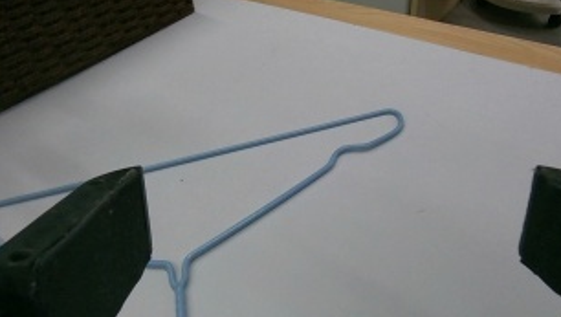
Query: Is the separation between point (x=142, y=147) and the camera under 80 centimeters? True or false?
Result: true
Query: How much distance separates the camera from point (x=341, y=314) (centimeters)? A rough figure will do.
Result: 22 centimeters
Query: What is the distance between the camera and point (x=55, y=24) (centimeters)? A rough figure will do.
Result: 42 centimeters
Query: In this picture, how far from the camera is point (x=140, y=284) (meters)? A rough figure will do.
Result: 0.25 meters
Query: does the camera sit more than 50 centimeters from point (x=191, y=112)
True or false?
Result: false
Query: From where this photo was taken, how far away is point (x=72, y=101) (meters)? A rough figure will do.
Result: 0.42 meters
